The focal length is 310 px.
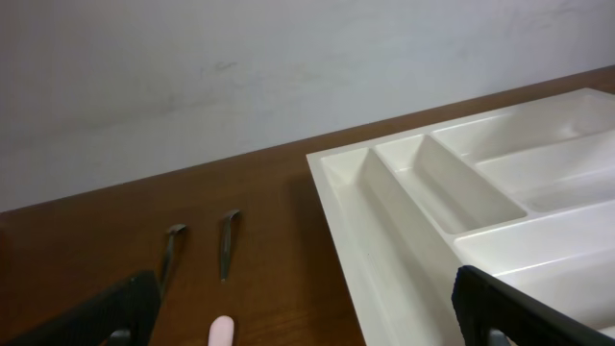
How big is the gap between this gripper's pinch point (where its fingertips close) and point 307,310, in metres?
0.212

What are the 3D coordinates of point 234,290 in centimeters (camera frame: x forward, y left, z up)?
(32.1, 7.6, -12.1)

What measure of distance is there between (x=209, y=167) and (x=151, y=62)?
0.671 ft

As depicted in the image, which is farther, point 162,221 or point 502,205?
point 162,221

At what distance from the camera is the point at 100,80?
522 millimetres

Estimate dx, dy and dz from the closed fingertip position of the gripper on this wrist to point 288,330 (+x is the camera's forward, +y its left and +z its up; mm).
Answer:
(178, 17, -104)

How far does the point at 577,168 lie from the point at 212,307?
1.460ft

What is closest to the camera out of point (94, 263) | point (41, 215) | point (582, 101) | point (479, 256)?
point (479, 256)

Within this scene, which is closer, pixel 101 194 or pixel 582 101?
pixel 582 101

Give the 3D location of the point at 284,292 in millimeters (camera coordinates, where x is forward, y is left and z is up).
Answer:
(308, 24, -118)

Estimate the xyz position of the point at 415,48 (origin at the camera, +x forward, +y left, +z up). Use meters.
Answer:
(0.592, -0.203, 0.239)

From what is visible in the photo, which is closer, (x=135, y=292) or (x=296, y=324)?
(x=135, y=292)

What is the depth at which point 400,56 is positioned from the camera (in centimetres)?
59.3

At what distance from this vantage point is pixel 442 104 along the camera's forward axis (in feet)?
2.135

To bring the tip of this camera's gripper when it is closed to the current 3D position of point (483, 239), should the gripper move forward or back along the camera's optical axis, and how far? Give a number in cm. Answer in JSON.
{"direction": "forward", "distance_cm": 17.1}

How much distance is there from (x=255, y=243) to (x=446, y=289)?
21.6 cm

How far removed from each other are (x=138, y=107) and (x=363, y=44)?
42.2 cm

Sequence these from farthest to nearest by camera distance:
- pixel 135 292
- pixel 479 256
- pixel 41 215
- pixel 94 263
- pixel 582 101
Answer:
pixel 41 215, pixel 582 101, pixel 94 263, pixel 479 256, pixel 135 292

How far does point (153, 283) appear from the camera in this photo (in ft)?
0.303

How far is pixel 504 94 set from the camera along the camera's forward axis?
2.083 feet

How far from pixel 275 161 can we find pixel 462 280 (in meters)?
0.483

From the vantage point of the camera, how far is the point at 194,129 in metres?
0.587

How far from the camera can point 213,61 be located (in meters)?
0.543

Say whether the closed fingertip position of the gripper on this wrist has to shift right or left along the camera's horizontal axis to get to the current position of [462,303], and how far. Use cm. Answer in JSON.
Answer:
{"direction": "right", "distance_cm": 4.6}

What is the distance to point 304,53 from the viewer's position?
56.3 centimetres

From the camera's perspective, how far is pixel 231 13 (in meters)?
0.515
